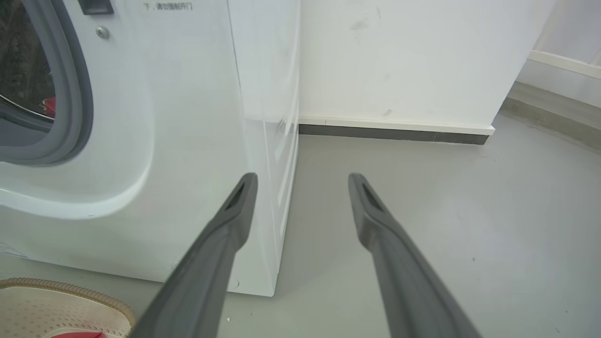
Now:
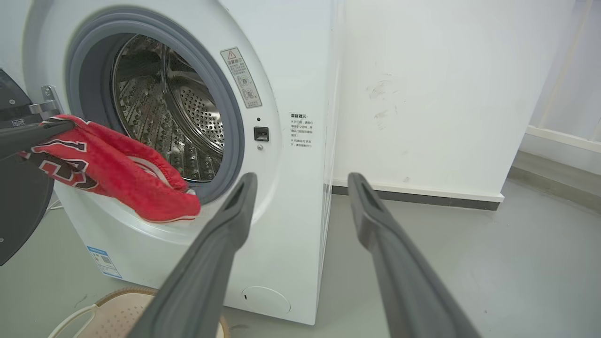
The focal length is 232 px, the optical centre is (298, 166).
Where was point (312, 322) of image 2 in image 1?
[270, 293]
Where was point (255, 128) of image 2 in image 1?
out of view
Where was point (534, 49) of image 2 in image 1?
out of view
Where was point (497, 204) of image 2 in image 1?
[486, 138]
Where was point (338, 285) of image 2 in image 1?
[305, 242]
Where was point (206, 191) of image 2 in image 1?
[56, 135]
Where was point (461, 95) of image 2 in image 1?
out of view
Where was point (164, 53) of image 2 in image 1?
out of view
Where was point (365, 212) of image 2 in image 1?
on the gripper
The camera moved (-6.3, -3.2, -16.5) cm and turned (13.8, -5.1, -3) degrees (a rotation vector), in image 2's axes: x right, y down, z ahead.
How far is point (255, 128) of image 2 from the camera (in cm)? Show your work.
Same point in image 1: out of view, so can't triangulate
Depth ≈ 34.4 cm
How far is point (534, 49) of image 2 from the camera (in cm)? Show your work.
Same point in image 1: out of view, so can't triangulate
Depth ≈ 67.7 cm
